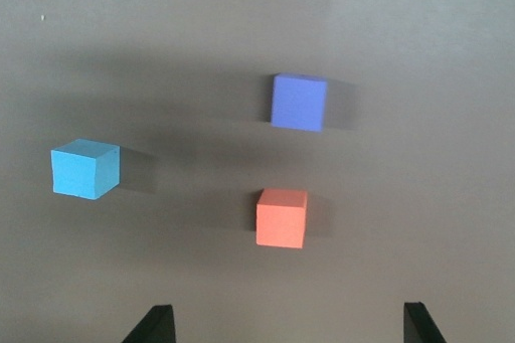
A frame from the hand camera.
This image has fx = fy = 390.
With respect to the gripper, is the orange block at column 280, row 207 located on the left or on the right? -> left
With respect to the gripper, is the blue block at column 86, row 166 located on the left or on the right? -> left
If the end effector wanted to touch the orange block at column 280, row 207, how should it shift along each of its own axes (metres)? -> 0.032 to the left / 0.032 down / 0.346 forward
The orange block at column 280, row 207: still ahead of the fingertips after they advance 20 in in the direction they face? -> No
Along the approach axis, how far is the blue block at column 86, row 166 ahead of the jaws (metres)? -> 0.347
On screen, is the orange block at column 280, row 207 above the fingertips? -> Yes
